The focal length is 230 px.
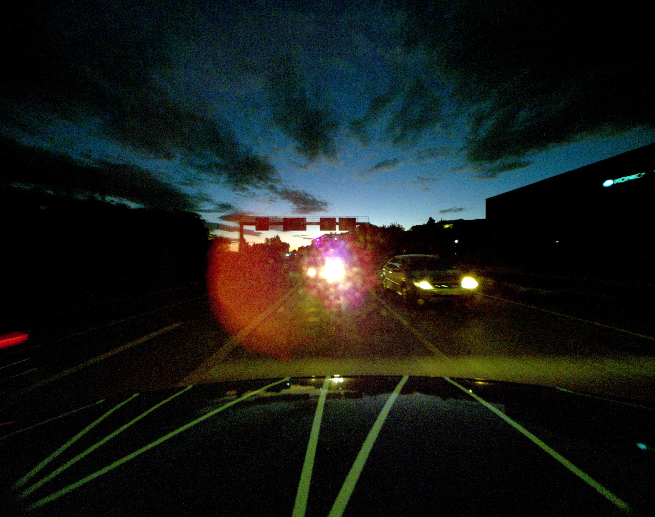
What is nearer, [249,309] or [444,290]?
[444,290]

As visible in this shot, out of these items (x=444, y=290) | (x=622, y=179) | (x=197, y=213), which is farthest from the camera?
(x=622, y=179)

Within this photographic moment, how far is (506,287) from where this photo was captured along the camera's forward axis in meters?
8.24

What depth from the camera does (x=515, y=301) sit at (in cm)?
723

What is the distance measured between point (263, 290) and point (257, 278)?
751 cm

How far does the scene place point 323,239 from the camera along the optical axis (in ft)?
79.8

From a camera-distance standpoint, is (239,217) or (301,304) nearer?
(301,304)

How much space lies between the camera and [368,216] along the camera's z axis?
38.9m

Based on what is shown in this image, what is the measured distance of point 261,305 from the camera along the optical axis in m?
8.10

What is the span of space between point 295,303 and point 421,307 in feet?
13.7

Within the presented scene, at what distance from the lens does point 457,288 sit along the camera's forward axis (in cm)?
590

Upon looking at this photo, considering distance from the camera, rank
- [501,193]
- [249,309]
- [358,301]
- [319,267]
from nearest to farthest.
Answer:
[249,309] → [358,301] → [319,267] → [501,193]

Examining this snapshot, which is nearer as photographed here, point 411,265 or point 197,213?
point 411,265

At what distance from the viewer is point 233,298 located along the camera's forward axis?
9788 millimetres

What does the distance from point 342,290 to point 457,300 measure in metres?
5.62

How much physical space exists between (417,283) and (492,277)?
5274 millimetres

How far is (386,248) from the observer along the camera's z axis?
67.0 metres

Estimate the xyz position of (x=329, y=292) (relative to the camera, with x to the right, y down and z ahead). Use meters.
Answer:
(0.05, 1.42, 10.51)

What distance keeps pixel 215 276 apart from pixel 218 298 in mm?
14372

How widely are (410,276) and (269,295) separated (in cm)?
607

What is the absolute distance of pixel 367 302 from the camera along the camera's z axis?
7.85 m

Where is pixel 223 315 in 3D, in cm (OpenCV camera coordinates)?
(-316, 162, 687)

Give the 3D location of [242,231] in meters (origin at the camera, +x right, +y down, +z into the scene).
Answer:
(-14.36, -4.97, 38.42)
